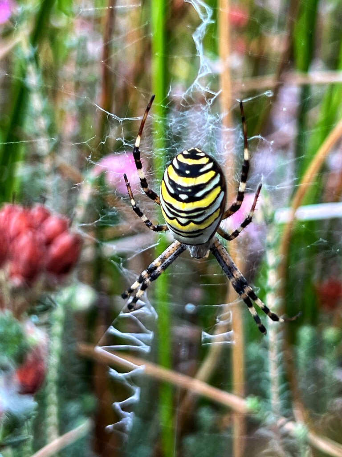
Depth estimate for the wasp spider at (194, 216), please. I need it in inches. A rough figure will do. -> 3
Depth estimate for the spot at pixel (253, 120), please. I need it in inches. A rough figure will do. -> 4
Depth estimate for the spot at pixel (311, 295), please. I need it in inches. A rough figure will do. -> 4
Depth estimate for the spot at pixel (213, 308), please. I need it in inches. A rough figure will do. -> 4
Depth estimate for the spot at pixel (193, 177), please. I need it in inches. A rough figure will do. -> 3
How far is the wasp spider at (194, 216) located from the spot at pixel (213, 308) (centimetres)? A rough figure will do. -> 4
